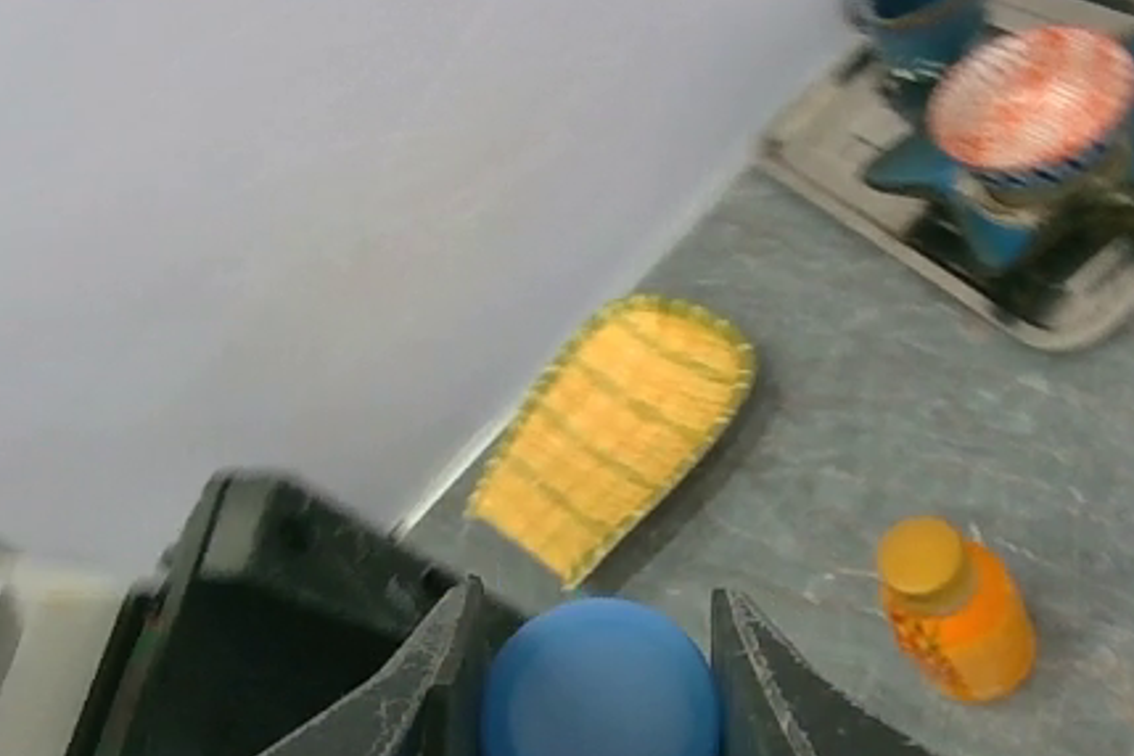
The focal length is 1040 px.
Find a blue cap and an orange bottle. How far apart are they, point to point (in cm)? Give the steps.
Blue cap: at (604, 717), depth ≈ 13.4 cm
Orange bottle: at (955, 611), depth ≈ 46.5 cm
Difference across the image ≈ 15.7 cm
Depth difference = 46.5 - 13.4 = 33.1 cm
Total distance = sqrt(difference across the image^2 + depth difference^2) = sqrt(15.7^2 + 33.1^2) = 36.6 cm
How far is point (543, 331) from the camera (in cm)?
88.0
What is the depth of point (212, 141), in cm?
65.8
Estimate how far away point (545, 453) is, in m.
0.747
